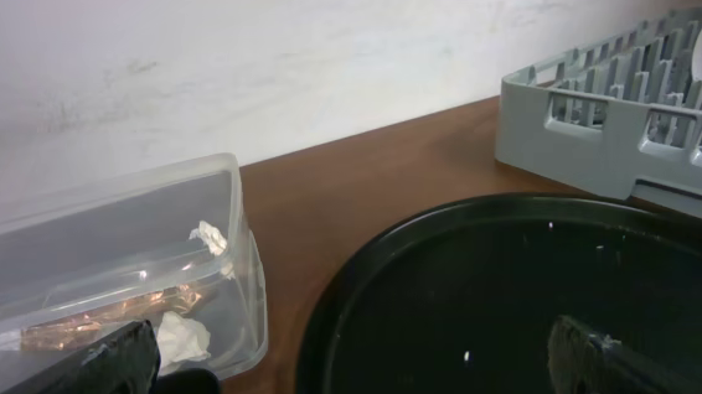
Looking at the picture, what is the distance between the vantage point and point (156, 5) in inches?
19.57

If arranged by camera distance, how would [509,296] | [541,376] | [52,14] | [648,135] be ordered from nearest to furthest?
[541,376]
[509,296]
[648,135]
[52,14]

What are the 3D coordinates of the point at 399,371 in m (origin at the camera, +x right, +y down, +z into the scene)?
(0.034, 0.121, 0.279)

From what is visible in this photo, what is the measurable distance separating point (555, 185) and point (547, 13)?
0.404 m

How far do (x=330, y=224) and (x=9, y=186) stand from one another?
0.433m

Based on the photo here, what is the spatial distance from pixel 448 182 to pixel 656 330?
26.1 centimetres

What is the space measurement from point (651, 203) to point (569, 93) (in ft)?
0.444

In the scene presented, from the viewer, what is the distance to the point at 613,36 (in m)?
0.561

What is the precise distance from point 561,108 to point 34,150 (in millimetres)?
645

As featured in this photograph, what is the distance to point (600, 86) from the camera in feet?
1.844

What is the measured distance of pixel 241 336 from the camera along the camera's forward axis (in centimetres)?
30.2

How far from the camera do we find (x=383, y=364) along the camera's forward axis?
284 millimetres

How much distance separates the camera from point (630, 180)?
38.6 cm

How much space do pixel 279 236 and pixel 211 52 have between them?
0.909ft

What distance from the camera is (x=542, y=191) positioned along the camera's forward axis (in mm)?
448

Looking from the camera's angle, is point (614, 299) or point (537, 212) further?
point (537, 212)

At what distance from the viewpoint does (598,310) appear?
11.65 inches

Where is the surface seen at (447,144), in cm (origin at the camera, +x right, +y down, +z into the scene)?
(14.0, -7.6, 58.3)

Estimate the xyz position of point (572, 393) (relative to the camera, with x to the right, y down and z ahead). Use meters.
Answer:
(0.047, 0.042, 0.085)

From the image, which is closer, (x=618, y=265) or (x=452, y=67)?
(x=618, y=265)

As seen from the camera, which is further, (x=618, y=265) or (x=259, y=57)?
(x=259, y=57)

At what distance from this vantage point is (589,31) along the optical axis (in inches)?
29.22

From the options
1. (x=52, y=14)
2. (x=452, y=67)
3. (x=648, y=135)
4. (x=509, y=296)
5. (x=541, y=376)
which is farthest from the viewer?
(x=452, y=67)
